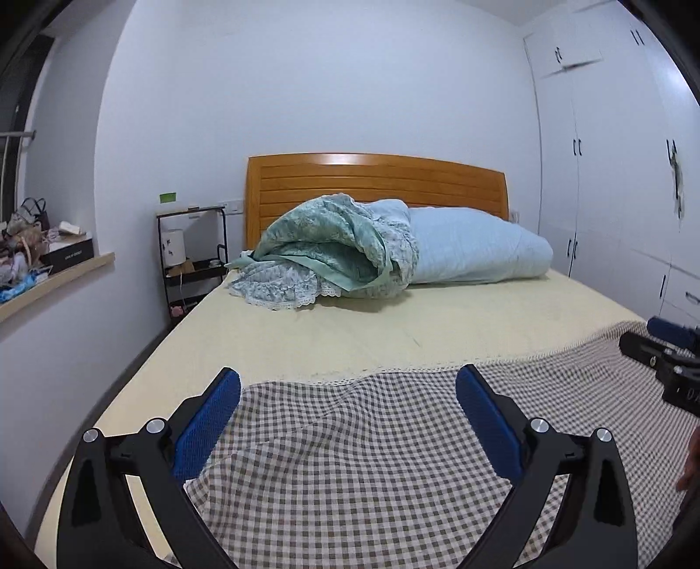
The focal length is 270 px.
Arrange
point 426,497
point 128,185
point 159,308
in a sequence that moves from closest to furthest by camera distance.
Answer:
1. point 426,497
2. point 128,185
3. point 159,308

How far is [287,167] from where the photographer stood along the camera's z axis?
134.2 centimetres

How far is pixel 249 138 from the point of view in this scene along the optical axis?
4.249 feet

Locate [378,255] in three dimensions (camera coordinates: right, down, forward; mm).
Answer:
(81, -98, 680)

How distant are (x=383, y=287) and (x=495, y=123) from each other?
1665mm

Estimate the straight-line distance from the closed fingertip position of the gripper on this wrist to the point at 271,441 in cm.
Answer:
20.0

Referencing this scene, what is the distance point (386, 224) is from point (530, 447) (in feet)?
2.397

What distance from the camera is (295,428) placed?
289 millimetres

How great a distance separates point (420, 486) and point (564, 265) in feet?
6.449

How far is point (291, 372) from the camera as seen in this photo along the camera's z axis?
46.0 cm

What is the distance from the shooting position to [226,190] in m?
1.369

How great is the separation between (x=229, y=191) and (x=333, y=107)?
2.571 ft

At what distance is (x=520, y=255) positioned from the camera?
0.951 metres

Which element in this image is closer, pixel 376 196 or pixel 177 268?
pixel 177 268

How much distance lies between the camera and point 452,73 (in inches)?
50.03

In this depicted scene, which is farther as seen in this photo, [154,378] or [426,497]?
[154,378]

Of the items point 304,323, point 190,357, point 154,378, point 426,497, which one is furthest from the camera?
point 304,323

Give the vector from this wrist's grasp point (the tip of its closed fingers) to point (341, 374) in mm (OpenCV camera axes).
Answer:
(-9, 107, 330)

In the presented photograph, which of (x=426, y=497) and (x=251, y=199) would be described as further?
(x=251, y=199)

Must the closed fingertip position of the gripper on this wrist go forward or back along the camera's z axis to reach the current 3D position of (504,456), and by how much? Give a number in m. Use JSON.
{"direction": "back", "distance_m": 0.064}

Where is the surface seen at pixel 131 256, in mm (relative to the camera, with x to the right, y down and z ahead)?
(-1057, -185, 1009)

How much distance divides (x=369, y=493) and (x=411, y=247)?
0.645 meters

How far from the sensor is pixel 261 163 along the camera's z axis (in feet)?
4.318

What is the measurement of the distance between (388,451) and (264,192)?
4.548 ft

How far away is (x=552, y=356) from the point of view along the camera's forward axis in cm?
47.4

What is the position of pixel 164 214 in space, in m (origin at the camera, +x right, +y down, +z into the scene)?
(-0.884, -0.386, 1.053)

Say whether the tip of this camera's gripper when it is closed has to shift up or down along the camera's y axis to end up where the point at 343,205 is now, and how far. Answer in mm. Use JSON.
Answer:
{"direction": "up", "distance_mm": 281}
